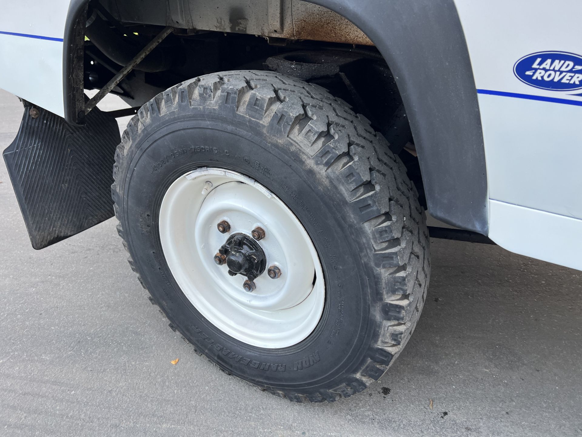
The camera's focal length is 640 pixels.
the spot at pixel 498,124 distance from the black hub cap seen at 244,256 = 0.6 meters
nearer of the spot at pixel 42,167 and the black hub cap = the black hub cap
the spot at pixel 321,161–the white steel wheel rim seen at 213,281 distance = 0.5 meters
